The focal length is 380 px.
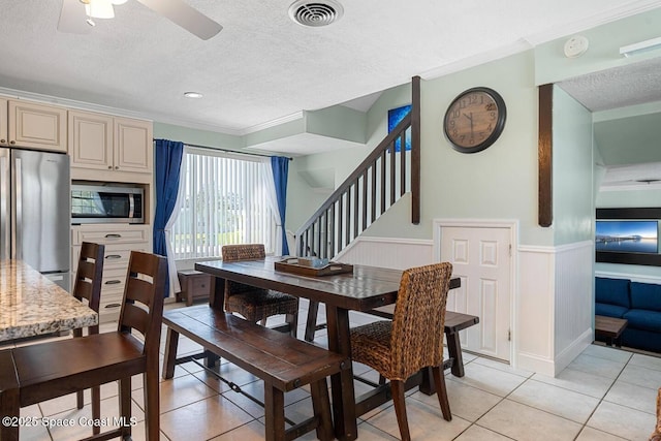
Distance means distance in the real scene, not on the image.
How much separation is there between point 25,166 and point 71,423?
8.36 feet

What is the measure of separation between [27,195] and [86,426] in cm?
244

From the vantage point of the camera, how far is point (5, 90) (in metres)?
3.84

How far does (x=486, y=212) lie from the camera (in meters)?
3.18

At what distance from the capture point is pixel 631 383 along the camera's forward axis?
2.72 m

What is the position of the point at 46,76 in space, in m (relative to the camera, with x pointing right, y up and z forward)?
(-2.70, 1.37, 3.57)

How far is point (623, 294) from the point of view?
19.9 ft

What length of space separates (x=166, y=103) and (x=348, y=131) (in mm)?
2436

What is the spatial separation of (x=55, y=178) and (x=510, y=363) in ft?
14.8

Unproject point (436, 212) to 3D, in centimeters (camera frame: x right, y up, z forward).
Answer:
(99, 8, 353)

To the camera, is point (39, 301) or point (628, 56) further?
point (628, 56)

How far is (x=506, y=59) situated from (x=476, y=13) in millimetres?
737

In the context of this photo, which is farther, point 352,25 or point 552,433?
point 352,25

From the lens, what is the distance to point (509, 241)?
3.04 m

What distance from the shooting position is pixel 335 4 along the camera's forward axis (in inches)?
92.0

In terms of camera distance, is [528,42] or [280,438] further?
[528,42]

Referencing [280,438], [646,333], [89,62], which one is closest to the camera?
[280,438]

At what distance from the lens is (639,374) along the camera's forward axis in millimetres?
2873

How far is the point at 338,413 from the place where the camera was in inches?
80.5

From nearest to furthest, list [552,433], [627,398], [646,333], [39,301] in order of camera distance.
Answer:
[39,301]
[552,433]
[627,398]
[646,333]

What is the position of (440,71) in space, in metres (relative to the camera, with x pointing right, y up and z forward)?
(0.99, 1.34, 3.39)

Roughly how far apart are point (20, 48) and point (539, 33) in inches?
156

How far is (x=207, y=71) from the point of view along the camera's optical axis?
11.3 feet
